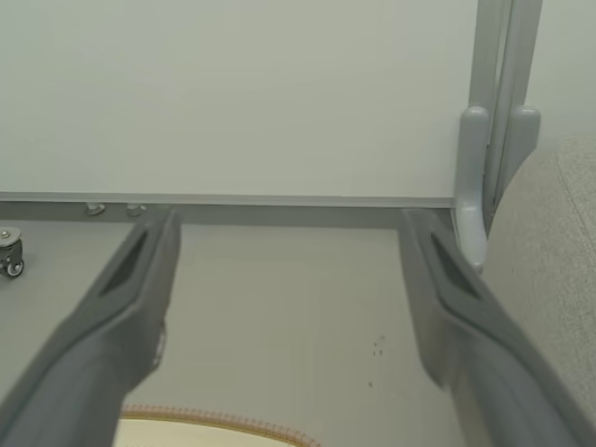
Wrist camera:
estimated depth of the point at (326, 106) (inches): 32.0
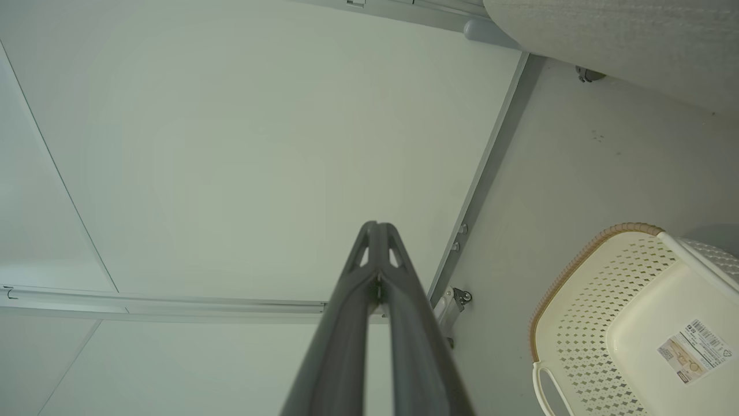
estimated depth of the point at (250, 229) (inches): 34.9
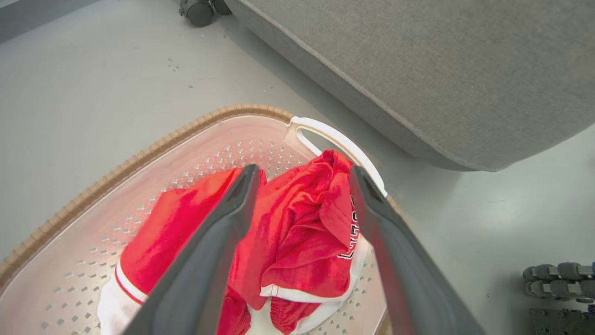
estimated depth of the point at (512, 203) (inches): 16.5
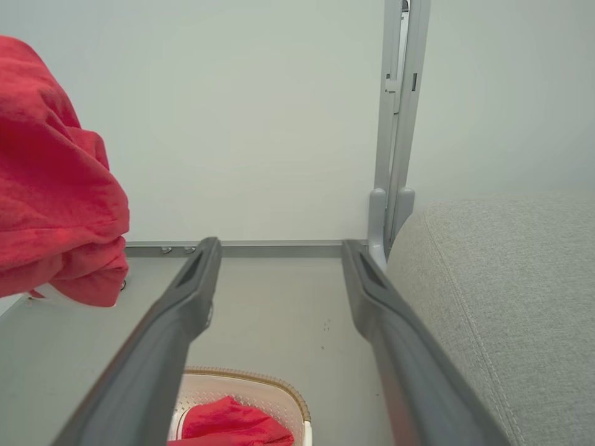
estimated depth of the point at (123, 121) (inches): 28.9
